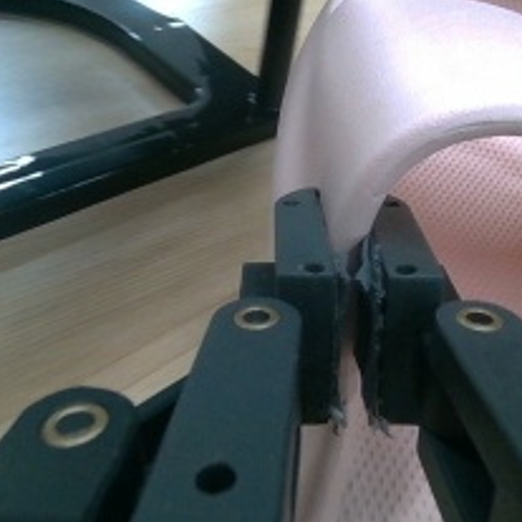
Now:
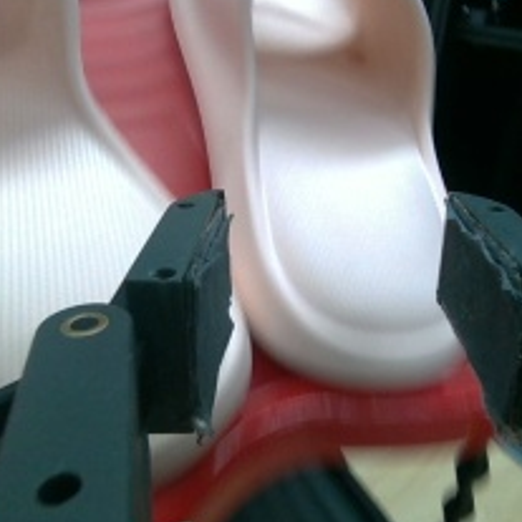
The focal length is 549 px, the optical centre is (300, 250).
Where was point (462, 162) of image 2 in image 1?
out of view
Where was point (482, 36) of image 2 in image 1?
out of view
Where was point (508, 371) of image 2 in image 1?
on the gripper
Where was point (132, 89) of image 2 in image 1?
out of view
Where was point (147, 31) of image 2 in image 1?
out of view
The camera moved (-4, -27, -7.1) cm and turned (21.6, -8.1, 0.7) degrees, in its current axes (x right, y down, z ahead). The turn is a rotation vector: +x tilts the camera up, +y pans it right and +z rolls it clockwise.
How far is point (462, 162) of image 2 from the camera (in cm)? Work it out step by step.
Same point in image 1: out of view, so can't triangulate
Estimated depth ≈ 151.7 cm
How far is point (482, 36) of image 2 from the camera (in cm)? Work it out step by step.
Same point in image 1: out of view, so can't triangulate
Estimated depth ≈ 135.3 cm
